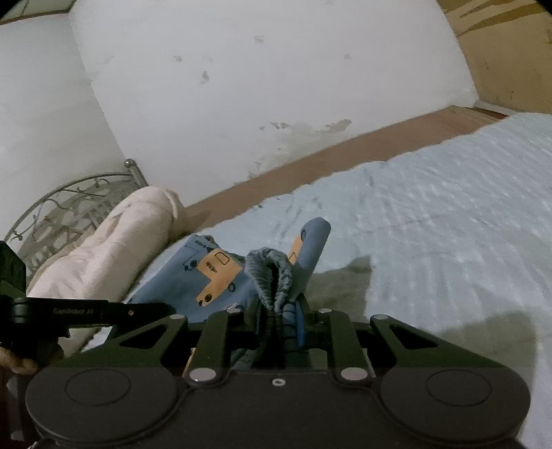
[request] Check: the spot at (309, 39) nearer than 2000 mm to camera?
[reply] yes
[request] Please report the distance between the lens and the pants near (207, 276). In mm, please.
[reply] 243 mm
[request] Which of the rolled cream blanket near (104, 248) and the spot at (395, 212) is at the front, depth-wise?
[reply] the spot at (395, 212)
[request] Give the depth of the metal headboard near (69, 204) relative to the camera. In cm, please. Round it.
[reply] 127 cm
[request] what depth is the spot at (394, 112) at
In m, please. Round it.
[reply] 1.12 m
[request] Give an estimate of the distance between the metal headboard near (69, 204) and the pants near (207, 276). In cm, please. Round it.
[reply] 168 cm
